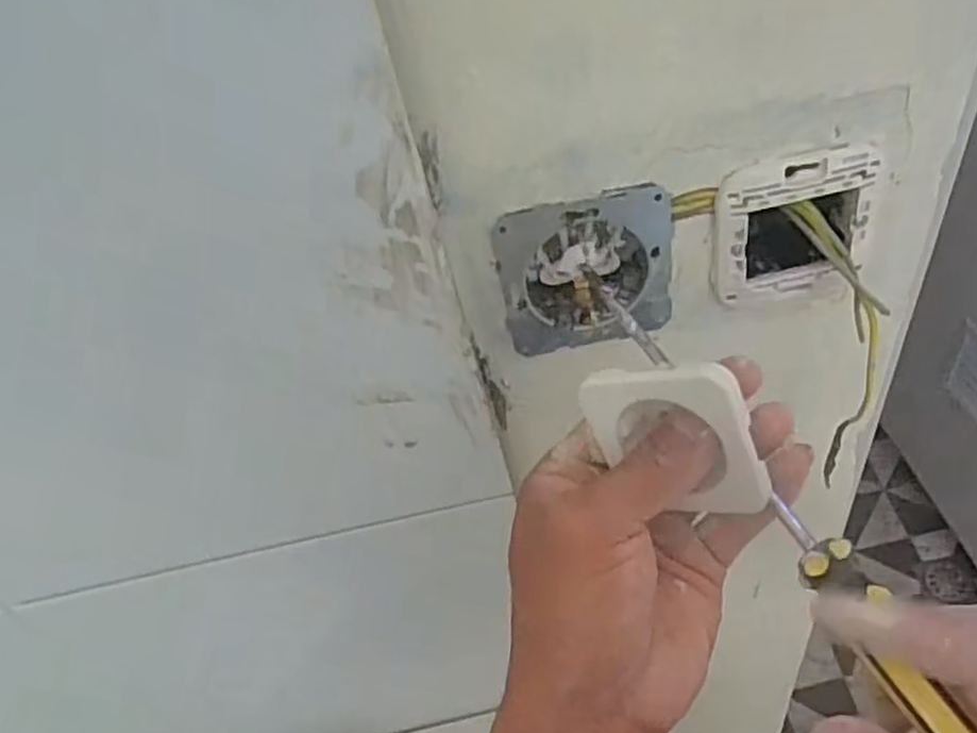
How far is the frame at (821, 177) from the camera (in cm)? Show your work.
Edge pixels: (712, 221), (873, 221)
Real span ≈ 6.7 cm
Apparent span = 873 − 712 = 161 px
Focal length ≈ 820 px
Depth = focal length × real span ÷ apparent span = 820 × 6.7 ÷ 161 = 34.1 cm
